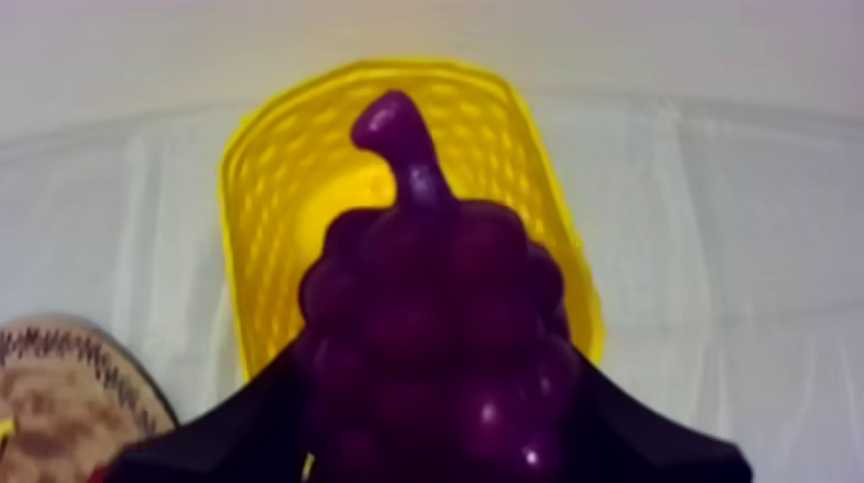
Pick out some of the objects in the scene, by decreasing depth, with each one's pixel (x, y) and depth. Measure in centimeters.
- yellow plastic basket: [291, 166], 31.0 cm
- brown patterned plate: [71, 397], 29.0 cm

